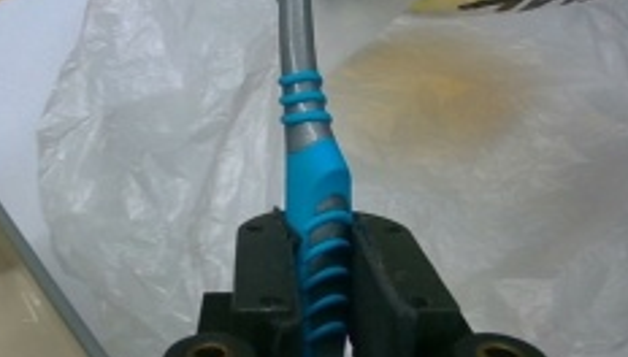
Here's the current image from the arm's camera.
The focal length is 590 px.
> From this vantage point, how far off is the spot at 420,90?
14.3 inches
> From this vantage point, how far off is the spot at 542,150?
13.4 inches
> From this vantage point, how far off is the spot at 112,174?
8.9 inches
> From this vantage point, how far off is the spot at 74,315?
7.1 inches
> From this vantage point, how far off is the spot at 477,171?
13.0 inches
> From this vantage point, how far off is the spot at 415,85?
14.4 inches
